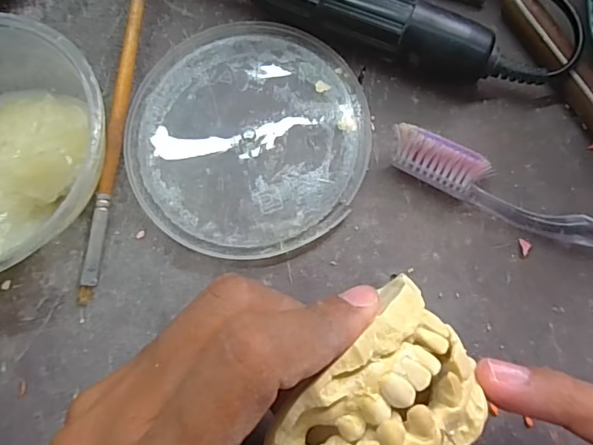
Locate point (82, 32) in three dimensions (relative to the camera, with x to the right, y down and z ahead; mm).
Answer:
(-101, -91, 234)

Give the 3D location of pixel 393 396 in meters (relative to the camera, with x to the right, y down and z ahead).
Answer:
(0.025, 0.043, 0.134)

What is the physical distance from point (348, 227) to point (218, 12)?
0.393 ft

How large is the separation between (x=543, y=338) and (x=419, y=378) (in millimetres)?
96

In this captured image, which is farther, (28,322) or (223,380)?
(28,322)

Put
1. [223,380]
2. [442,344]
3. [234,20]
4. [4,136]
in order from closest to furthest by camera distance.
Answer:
[223,380]
[442,344]
[4,136]
[234,20]

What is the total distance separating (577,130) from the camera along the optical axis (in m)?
0.214

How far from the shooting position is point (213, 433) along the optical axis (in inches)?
4.57

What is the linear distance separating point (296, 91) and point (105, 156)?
0.086 meters

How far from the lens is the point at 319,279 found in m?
0.213

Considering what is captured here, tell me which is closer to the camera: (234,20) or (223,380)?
(223,380)

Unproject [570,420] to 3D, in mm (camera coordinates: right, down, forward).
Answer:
(75, 53, 144)

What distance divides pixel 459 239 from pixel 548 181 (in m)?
0.047

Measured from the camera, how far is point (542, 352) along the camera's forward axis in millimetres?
204

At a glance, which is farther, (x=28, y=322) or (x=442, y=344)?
(x=28, y=322)

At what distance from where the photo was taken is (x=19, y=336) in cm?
21.8

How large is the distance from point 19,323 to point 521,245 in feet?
0.680

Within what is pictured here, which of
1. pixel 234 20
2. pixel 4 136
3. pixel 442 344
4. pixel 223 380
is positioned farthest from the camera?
pixel 234 20

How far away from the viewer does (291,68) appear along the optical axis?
0.222 m

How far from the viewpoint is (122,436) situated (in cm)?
12.8

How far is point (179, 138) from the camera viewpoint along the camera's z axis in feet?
0.733

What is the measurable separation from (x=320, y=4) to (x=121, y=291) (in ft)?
0.477

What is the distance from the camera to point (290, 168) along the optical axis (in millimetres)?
217
